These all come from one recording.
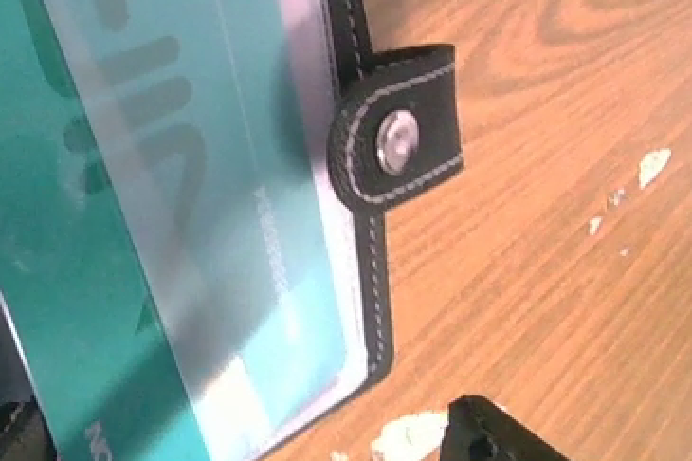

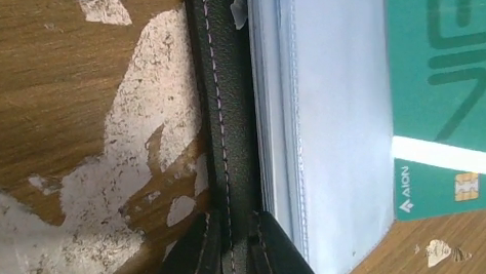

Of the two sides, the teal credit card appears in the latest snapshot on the right.
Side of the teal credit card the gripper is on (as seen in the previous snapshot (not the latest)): right
